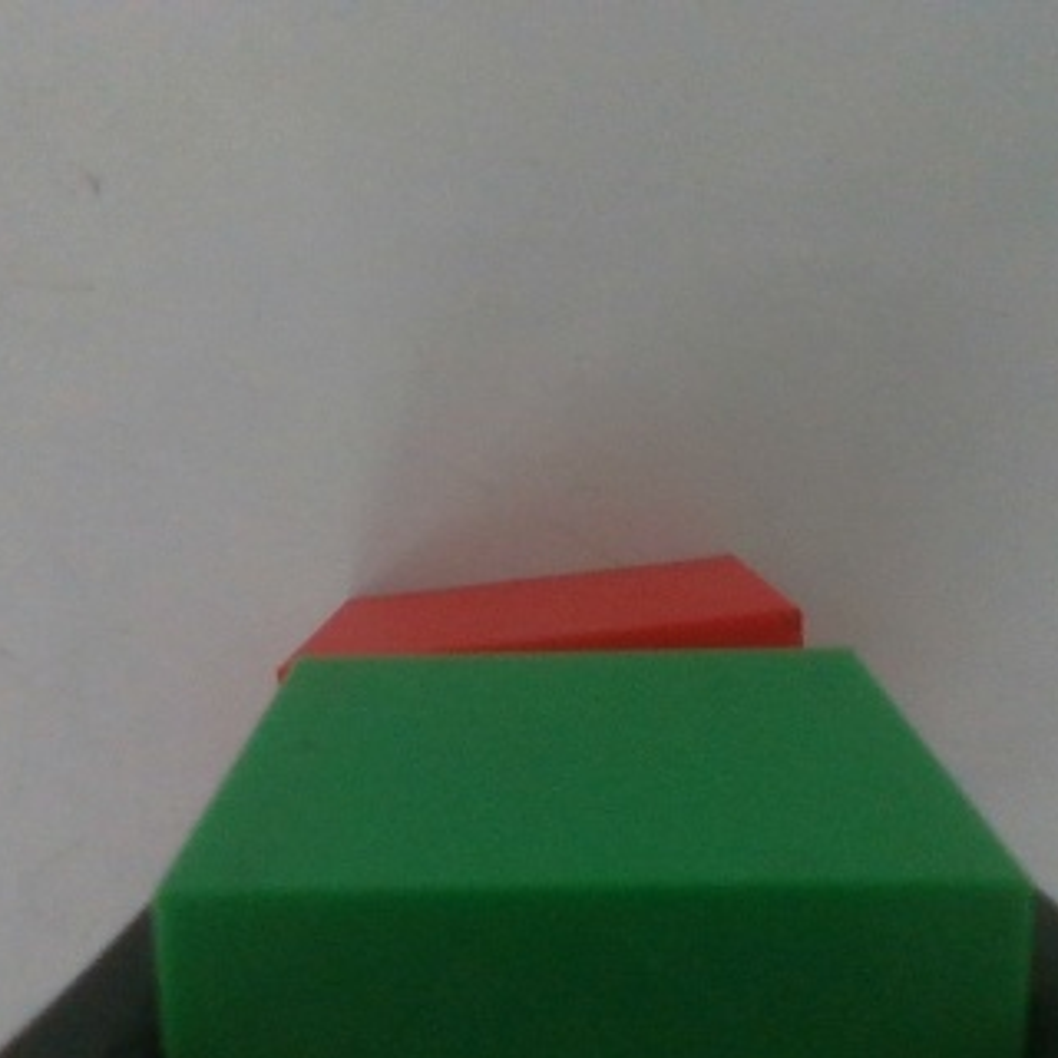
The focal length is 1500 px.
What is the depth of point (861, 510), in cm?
19.0
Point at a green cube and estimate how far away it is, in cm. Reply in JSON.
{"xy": [593, 904], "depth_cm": 8.8}
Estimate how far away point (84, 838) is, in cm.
18.8
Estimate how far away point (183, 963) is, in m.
0.088
